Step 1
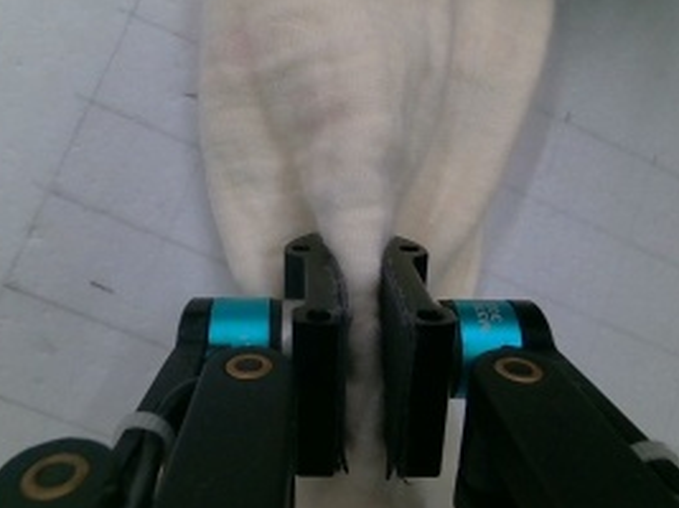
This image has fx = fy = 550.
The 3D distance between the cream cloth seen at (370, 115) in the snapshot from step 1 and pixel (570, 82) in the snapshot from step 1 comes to 2.6 inches.
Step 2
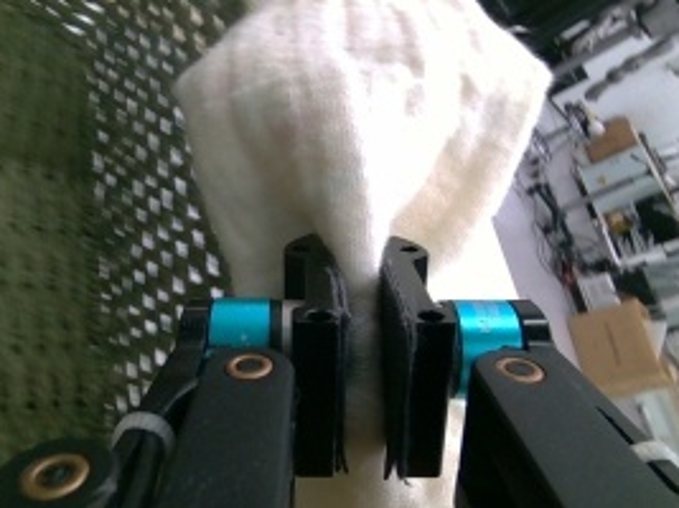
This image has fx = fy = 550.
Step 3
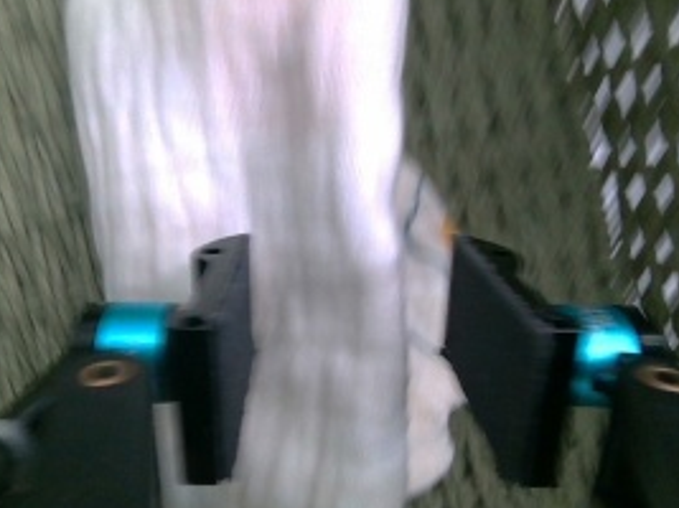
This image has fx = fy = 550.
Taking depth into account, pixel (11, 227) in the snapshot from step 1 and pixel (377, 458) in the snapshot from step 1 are 3.1 inches apart.
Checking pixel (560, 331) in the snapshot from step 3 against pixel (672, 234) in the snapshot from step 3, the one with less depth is pixel (560, 331) in the snapshot from step 3.
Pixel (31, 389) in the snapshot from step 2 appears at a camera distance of 7.7 inches.
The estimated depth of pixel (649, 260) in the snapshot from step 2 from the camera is 150.7 inches.
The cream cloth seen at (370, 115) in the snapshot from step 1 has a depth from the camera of 3.5 inches.
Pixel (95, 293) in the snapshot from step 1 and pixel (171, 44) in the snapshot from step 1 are 2.1 inches apart.
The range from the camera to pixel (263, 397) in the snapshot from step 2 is 2.4 inches.
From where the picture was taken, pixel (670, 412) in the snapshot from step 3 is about 2.6 inches away.
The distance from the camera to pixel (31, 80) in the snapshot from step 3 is 5.0 inches.
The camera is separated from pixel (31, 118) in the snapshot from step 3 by 5.0 inches.
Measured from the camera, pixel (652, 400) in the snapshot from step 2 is 159.0 inches away.
